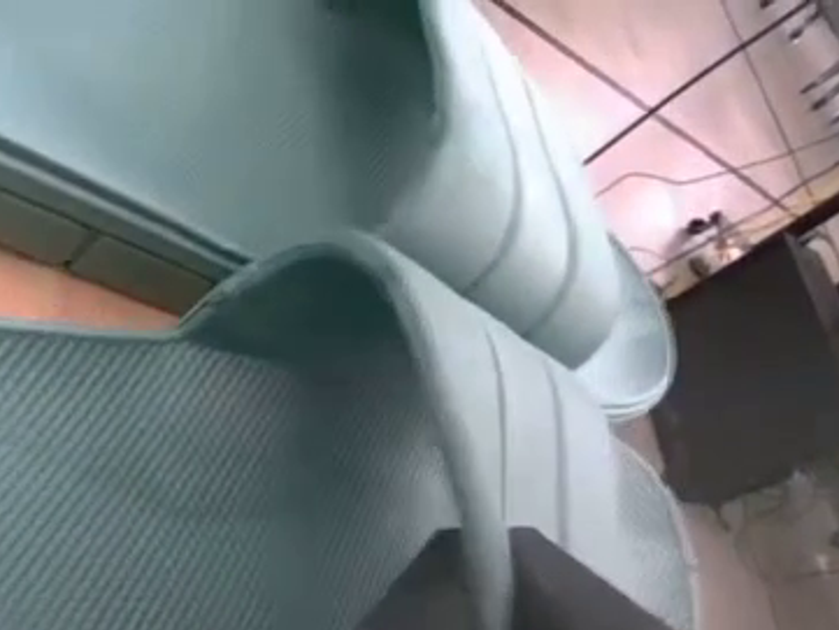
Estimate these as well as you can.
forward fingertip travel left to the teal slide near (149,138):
5.7 cm
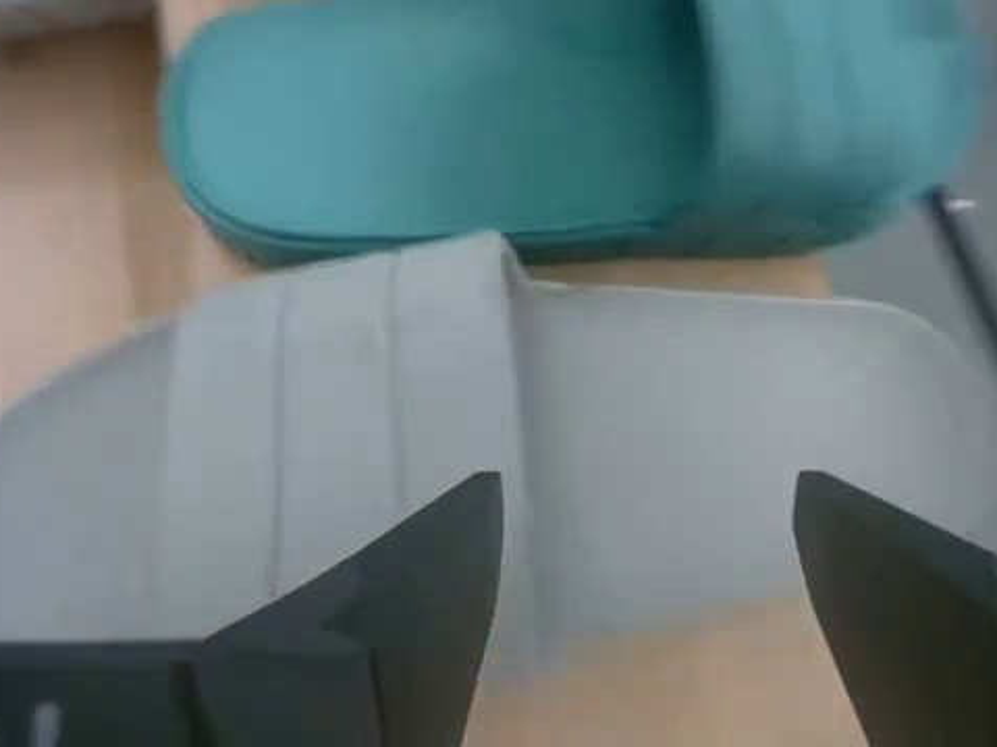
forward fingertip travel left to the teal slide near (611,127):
12.0 cm
